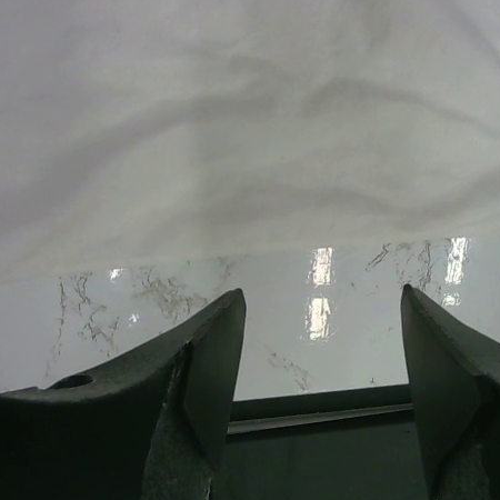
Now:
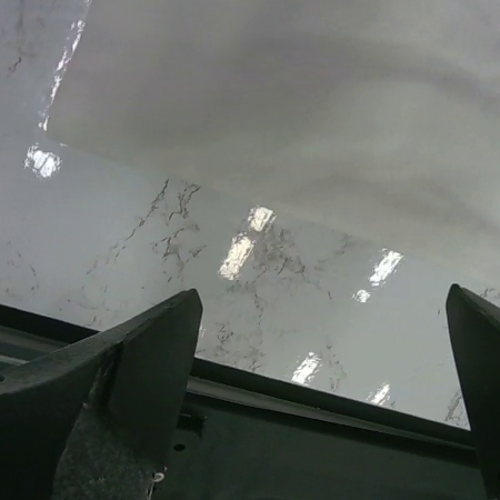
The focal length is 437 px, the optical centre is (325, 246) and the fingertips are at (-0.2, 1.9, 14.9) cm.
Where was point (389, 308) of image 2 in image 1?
[307, 300]
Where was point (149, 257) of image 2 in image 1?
[82, 344]
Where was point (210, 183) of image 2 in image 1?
[92, 270]
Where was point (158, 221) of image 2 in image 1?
[73, 315]
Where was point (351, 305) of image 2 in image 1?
[272, 310]
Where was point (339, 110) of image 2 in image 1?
[149, 171]
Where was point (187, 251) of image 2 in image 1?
[107, 328]
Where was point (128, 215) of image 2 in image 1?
[49, 320]
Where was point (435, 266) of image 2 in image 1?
[307, 249]
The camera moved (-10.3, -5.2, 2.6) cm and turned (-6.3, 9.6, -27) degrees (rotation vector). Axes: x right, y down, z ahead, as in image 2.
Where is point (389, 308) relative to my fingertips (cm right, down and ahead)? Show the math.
Same point in image 1: (307, 300)
Lens distortion: small
Corrected for the turn = (307, 300) rotated by (6.3, -9.6, 27) degrees = (223, 223)
Disparity in x = 223 − 389 = -166 px
Pixels from centre = 223 − 325 = -102 px
Depth = (focal length × move right − pixels from centre × move ahead) / disparity = (437 × (-10.3) − (-102) × 2.6) / (-166) = (-4501.1 − (-265.2)) / (-166) = -4235.9 / (-166) = 25.5 cm
Right of the camera = (x − centre x) × depth / focal length = (389 − 325) × 25.5 / 437 = 3.7 cm
Down from the camera = (y − centre y) × depth / focal length = (308 − 246) × 25.5 / 437 = 3.6 cm
From the fingertips = (right, down, depth) − fingertips = (3.7, 3.6, 25.5) − (-0.2, 1.9, 14.9) = (3.9, 1.7, 10.6) cm
Would closing now pinch that exact spot? no
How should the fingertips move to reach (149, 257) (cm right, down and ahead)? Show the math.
Same point in image 1: (82, 344)
Lens distortion: small
Corrected for the turn = (82, 344) rotated by (6.3, -9.6, 27) degrees = (-31, 152)
Disparity in x = -31 − 149 = -180 px
Pixels from centre = -31 − 325 = -356 px
Depth = (focal length × move right − pixels from centre × move ahead) / disparity = (437 × (-10.3) − (-356) × 2.6) / (-180) = (-4501.1 − (-925.6)) / (-180) = -3575.5 / (-180) = 19.9 cm
Right of the camera = (x − centre x) × depth / focal length = (149 − 325) × 19.9 / 437 = -8.0 cm
Down from the camera = (y − centre y) × depth / focal length = (257 − 246) × 19.9 / 437 = 0.5 cm
From the fingertips = (right, down, depth) − fingertips = (-8.0, 0.5, 19.9) − (-0.2, 1.9, 14.9) = (-7.8, -1.4, 5.0) cm
Would closing now pinch that exact spot? no
